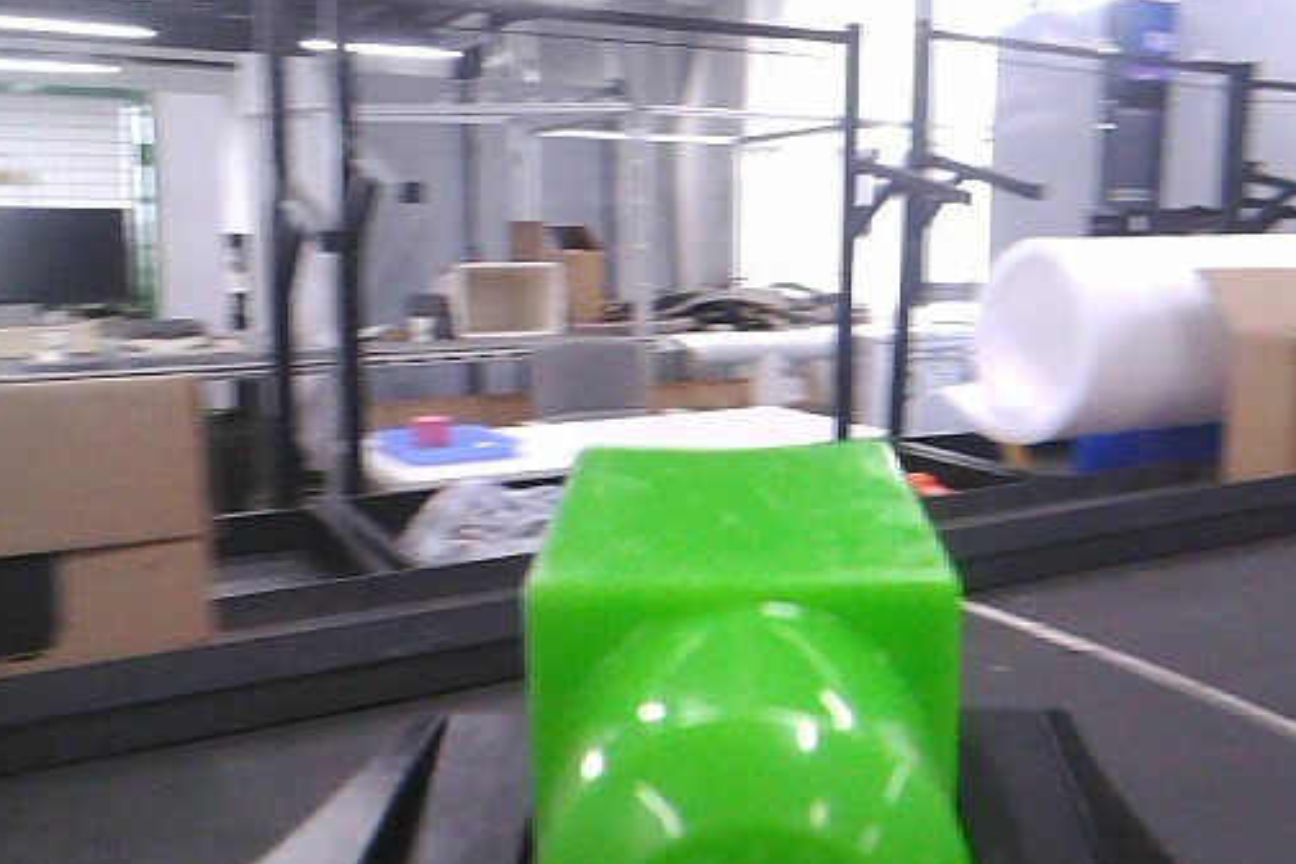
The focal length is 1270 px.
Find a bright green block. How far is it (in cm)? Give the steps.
Location: (741, 621)
Endpoints: (534, 776), (959, 772)
Size in pixels = sqrt((959 - 534)^2 + (776 - 772)^2) = 425 px
Real size ≈ 3.2 cm
Distance from the camera = focal length * real size / size in pixels = 1270 * 3.2 / 425 = 9.6 cm
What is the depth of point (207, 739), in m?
1.044
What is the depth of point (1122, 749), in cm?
100.8
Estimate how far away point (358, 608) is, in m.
1.268
